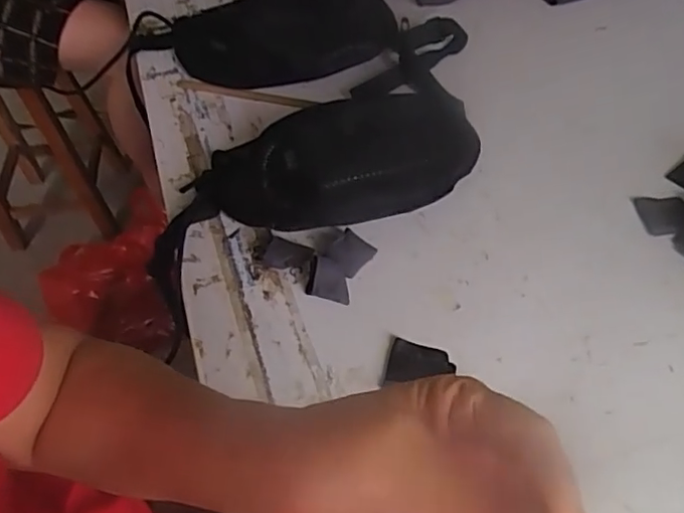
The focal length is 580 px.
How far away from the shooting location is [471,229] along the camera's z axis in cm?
56.6

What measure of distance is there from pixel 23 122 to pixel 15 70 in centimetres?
90.9

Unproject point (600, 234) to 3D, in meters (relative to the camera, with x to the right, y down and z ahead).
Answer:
(0.247, -0.021, 0.555)

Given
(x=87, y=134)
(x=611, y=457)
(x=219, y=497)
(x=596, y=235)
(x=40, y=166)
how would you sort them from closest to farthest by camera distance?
(x=219, y=497) < (x=611, y=457) < (x=596, y=235) < (x=87, y=134) < (x=40, y=166)

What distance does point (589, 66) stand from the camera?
761 millimetres

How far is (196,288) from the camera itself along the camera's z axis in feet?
1.765

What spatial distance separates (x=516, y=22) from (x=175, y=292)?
2.017 ft

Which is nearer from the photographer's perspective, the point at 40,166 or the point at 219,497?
the point at 219,497

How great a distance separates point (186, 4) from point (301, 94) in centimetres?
29.4

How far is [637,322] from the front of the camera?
501 millimetres

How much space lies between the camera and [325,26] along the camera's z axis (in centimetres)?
73.6

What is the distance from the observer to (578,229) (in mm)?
558

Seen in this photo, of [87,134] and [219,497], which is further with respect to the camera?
[87,134]

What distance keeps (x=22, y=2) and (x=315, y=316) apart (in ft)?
2.972

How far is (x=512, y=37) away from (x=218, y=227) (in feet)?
1.678

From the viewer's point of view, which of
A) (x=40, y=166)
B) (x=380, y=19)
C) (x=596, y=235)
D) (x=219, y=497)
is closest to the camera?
(x=219, y=497)

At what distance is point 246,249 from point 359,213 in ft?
0.379

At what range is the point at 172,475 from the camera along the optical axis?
0.264m

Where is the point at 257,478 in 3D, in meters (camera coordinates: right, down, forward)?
(-0.034, 0.089, 0.232)

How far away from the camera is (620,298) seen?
0.518 meters

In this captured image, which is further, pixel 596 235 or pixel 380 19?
pixel 380 19

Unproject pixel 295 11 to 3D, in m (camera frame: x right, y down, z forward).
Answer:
(-0.058, -0.306, 0.724)

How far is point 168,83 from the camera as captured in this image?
756 mm
